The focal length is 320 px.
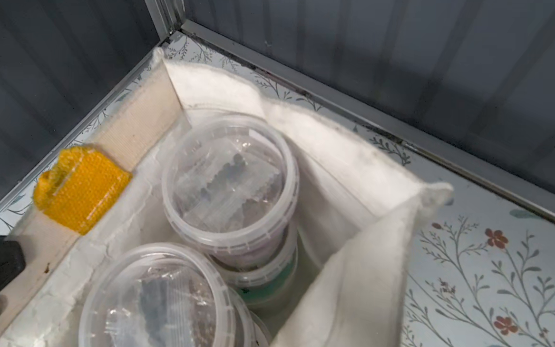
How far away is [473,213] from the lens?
36.2 cm

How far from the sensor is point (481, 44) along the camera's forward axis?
1.140 ft

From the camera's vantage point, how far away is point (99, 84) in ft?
1.727

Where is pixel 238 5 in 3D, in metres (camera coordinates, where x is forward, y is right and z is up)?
(0.519, -0.066, 0.239)

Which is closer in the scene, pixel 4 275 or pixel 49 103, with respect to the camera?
pixel 4 275

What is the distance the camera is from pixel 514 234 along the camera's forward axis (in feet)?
1.153

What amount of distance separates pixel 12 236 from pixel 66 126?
0.466 meters

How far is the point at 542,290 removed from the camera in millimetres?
327

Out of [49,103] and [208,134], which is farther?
[49,103]

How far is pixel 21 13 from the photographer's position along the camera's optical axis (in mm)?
392

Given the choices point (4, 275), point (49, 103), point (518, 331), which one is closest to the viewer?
point (4, 275)

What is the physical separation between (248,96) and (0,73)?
0.451 metres

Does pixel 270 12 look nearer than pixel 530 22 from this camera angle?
No

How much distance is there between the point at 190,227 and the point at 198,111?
6.1 cm

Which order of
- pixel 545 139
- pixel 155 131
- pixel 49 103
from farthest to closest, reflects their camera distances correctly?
pixel 49 103
pixel 545 139
pixel 155 131

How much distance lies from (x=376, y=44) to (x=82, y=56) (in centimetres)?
43.1

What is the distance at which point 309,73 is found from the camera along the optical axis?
1.686ft

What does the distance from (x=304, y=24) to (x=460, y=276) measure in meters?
0.332

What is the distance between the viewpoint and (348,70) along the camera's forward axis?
1.531 feet

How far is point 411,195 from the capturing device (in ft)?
0.419

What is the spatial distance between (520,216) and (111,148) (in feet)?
1.236

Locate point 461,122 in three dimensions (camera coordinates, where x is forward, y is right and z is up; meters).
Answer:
(0.415, 0.196, 0.050)

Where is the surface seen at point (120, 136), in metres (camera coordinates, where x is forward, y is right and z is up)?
(0.146, -0.077, 0.017)
